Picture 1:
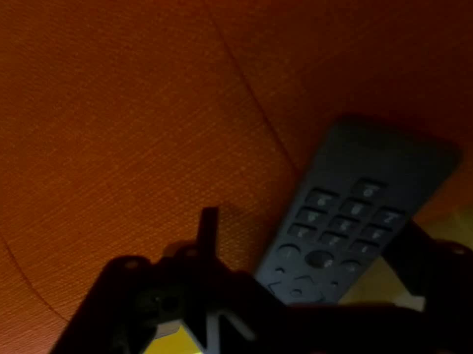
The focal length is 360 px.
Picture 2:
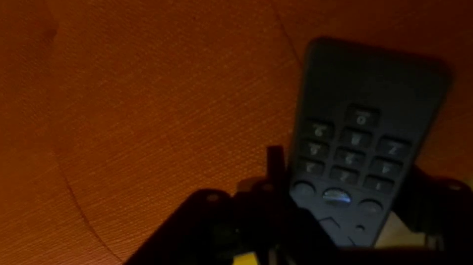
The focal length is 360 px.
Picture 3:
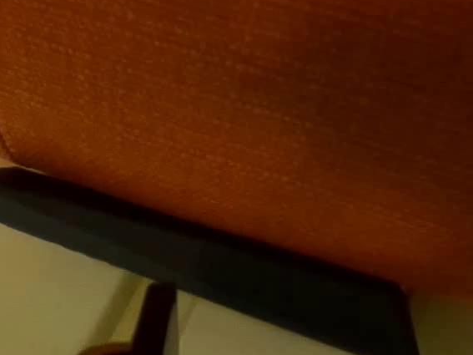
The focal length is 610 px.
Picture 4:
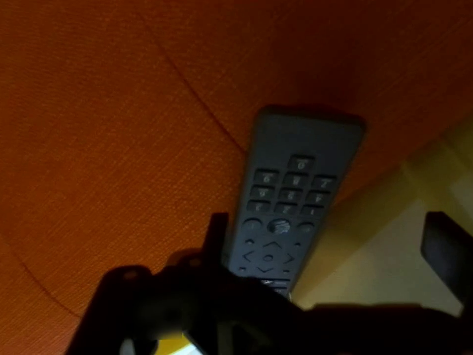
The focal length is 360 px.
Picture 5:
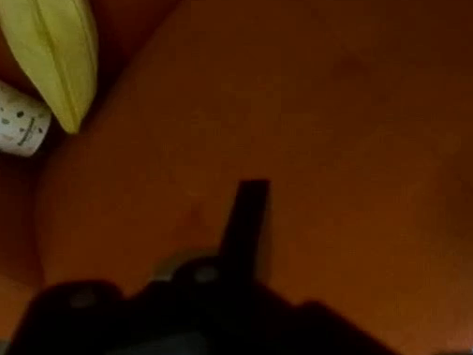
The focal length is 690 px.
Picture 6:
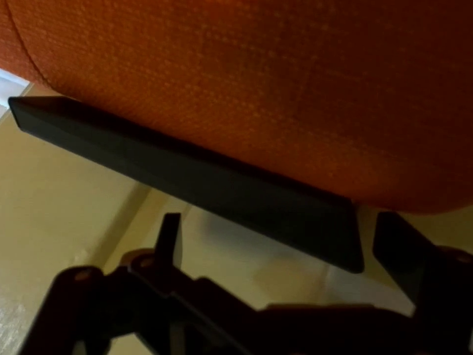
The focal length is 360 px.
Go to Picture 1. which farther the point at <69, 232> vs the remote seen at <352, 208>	The point at <69, 232>.
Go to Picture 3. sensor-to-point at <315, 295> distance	0.21m.
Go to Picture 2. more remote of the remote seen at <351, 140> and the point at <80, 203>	The point at <80, 203>.
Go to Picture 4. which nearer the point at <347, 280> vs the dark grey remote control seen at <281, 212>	The dark grey remote control seen at <281, 212>.
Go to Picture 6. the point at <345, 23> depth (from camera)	0.10m.
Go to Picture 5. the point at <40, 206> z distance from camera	0.77m.
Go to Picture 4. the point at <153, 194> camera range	0.21m.
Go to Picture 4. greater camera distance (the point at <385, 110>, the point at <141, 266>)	The point at <385, 110>.
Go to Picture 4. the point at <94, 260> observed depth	0.25m.
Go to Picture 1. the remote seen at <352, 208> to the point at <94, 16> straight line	0.17m.
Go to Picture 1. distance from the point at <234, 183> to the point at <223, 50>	0.06m.
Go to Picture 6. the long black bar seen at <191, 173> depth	0.16m.
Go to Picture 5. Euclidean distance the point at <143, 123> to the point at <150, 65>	0.07m.
